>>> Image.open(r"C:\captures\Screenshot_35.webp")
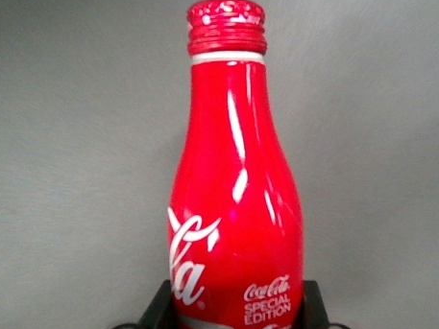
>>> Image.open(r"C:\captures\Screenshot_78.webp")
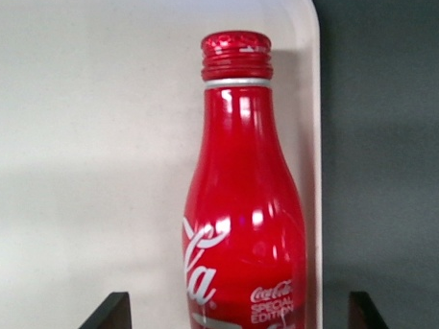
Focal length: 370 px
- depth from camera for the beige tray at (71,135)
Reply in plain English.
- The depth is 19.3cm.
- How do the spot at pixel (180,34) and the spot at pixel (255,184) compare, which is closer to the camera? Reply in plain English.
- The spot at pixel (255,184), I think.
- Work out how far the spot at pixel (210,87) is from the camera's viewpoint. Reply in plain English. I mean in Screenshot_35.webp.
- Maybe 12.4cm.
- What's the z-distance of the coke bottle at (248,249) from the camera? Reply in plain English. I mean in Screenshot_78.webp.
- I'd say 14.1cm.
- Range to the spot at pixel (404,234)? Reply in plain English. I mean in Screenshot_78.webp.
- Close to 17.7cm.
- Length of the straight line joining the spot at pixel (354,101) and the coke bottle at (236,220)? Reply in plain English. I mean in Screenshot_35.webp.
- Roughly 17.0cm.
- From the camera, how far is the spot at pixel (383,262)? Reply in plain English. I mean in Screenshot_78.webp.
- It's roughly 18.0cm from the lens.
